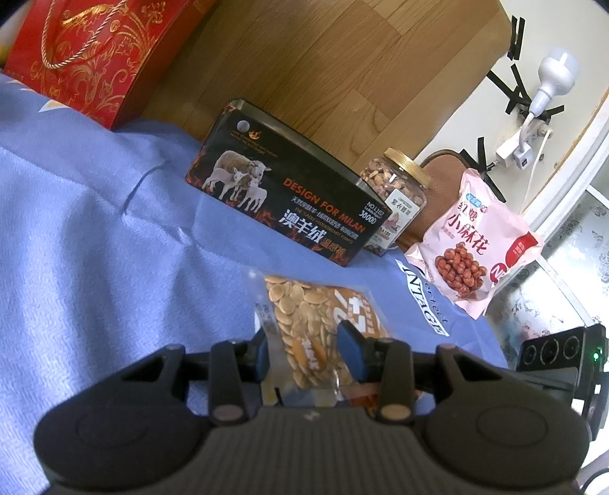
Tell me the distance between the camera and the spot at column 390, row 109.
around 394 mm
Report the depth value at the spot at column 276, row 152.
around 239 mm
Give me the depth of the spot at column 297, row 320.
around 171 mm
